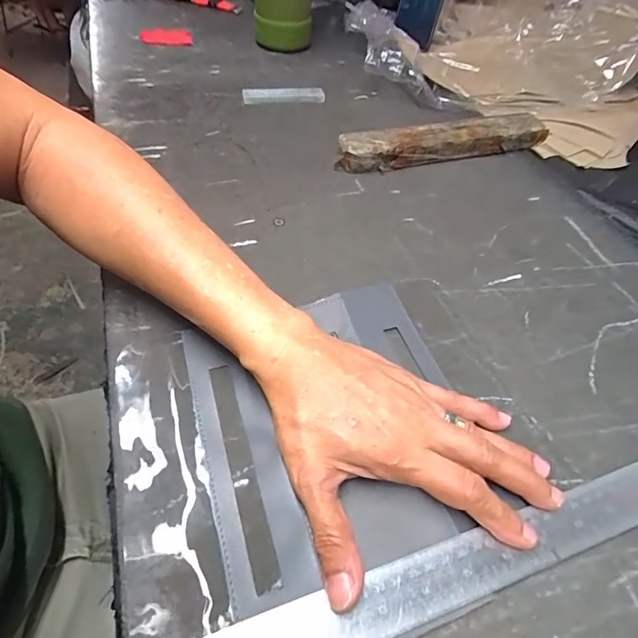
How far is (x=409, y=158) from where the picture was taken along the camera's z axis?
1.622 ft

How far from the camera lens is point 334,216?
1.435 feet

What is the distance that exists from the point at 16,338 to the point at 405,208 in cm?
140.8

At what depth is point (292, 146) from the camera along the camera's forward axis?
0.519 m

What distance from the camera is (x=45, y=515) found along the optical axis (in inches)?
14.83

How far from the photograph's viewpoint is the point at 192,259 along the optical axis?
275mm

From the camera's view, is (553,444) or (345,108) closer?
(553,444)

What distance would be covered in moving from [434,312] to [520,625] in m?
0.212

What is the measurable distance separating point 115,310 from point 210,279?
4.16 inches

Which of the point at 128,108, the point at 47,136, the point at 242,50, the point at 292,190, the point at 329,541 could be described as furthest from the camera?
the point at 242,50

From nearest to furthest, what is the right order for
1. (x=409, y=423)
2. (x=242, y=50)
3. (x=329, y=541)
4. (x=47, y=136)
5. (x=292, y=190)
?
(x=329, y=541)
(x=409, y=423)
(x=47, y=136)
(x=292, y=190)
(x=242, y=50)

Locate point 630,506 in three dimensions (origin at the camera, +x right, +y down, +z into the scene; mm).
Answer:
(190, 114, 259)

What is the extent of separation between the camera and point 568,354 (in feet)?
1.113

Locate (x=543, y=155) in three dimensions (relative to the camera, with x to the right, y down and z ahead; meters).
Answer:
(0.307, -0.223, 0.579)

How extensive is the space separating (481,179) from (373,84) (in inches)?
9.55

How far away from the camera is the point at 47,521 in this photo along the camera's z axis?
375mm

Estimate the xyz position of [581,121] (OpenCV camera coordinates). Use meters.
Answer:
(0.399, -0.301, 0.647)

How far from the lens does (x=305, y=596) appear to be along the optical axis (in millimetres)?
216

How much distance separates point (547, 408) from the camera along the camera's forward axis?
0.302m

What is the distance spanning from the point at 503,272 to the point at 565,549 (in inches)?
9.22

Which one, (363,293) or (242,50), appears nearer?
(363,293)

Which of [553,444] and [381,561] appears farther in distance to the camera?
[553,444]

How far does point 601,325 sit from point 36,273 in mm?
1742
